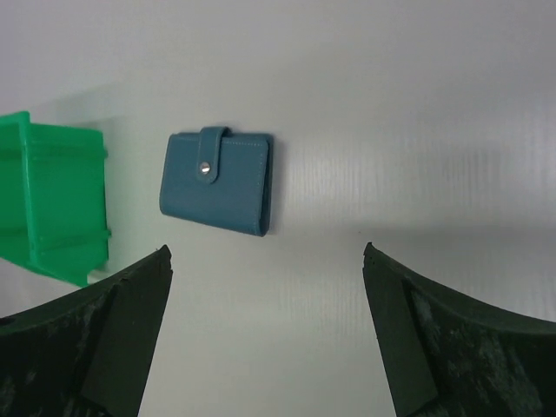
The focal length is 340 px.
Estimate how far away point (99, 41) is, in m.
0.362
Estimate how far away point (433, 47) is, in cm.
20.1
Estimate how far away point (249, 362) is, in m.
0.293
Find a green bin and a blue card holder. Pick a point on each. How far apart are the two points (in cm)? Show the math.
Green bin: pixel (55, 234), depth: about 32.9 cm
Blue card holder: pixel (217, 178), depth: about 27.2 cm
Gap in the image plane: about 17.6 cm
Depth gap = 32.9 - 27.2 = 5.7 cm
Total distance = sqrt(gap in the image plane^2 + depth gap^2) = sqrt(17.6^2 + 5.7^2) = 18.5 cm
